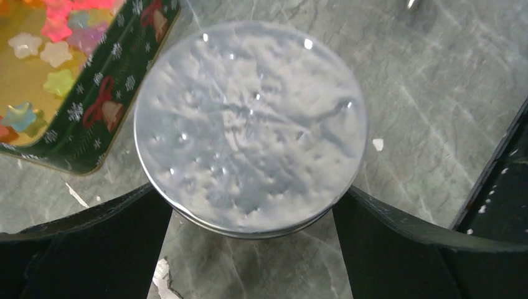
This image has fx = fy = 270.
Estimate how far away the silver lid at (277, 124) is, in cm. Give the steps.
Physical span ≈ 8.1 cm
Edge pixels: (135, 137), (366, 117)
Apparent span = √((366 - 135)² + (137 - 117)²) = 232 px
Depth = focal length × physical span / apparent span = 270 × 8.1 / 232 = 9.4 cm
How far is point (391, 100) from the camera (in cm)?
21.7
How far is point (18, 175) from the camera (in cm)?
18.1
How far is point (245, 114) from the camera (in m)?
0.095
